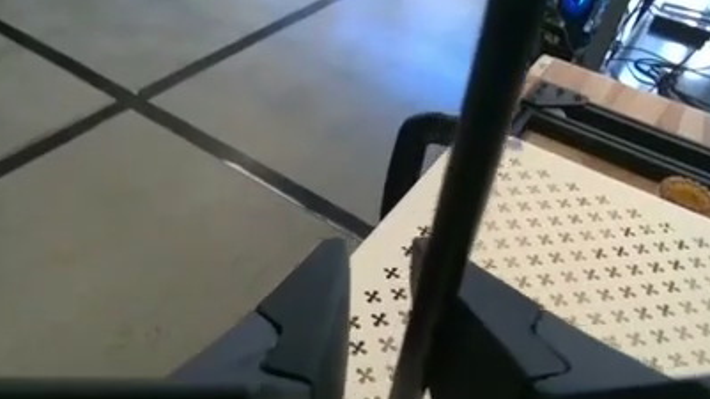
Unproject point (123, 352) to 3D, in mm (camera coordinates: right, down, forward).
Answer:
(-544, 355, 1337)

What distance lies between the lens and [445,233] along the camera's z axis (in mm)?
74

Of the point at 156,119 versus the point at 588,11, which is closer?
the point at 156,119

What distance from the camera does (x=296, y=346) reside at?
0.07 metres

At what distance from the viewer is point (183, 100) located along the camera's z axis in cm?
215.8

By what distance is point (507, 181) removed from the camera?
1.020 feet

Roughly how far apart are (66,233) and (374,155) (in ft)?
3.34

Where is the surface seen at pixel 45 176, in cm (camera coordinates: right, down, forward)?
(-97.1, -7.2, 174.7)

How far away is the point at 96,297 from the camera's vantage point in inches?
56.62

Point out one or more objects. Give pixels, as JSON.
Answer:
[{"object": "stem", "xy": [478, 179]}]

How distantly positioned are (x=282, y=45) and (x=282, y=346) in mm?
2644

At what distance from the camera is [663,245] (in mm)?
289

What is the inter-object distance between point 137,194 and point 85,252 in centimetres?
26.6

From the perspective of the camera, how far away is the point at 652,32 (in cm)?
273.8

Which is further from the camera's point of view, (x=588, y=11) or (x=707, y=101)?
(x=707, y=101)

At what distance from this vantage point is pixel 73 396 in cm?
3.5

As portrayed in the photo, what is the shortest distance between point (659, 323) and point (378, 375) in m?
0.13

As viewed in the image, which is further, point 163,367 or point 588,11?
point 588,11
